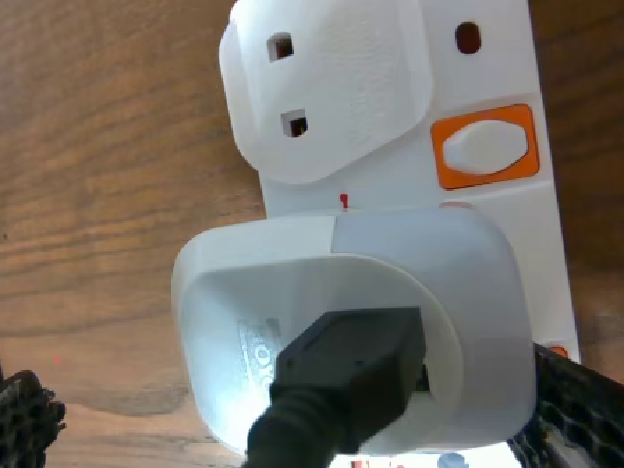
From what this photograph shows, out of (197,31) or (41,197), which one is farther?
(41,197)

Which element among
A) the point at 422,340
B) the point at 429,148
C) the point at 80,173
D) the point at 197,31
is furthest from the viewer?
the point at 80,173

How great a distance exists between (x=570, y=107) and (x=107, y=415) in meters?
0.19

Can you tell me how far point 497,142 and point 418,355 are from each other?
0.183ft

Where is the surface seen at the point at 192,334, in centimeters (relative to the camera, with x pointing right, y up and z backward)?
(-2.5, -2.1, -9.1)

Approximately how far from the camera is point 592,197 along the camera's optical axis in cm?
11.8

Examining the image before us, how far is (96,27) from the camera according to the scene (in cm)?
14.9

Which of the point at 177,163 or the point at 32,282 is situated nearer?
the point at 177,163

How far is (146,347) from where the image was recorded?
0.534 feet

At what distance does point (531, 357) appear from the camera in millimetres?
76

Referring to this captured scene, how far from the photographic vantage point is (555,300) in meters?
0.11

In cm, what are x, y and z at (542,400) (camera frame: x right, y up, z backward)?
(3.9, -2.9, -8.3)

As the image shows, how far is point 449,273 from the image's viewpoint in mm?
75

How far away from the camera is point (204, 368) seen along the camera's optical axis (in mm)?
92

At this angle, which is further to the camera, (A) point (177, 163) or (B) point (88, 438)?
(B) point (88, 438)

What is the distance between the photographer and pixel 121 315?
0.16 metres

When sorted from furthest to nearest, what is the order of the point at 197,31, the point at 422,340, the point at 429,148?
the point at 197,31
the point at 429,148
the point at 422,340

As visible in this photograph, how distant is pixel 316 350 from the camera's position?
5.9cm

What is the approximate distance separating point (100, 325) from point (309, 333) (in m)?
0.13

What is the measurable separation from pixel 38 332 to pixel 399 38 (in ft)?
0.58

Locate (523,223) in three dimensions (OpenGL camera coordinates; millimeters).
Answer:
(45, 2, -104)
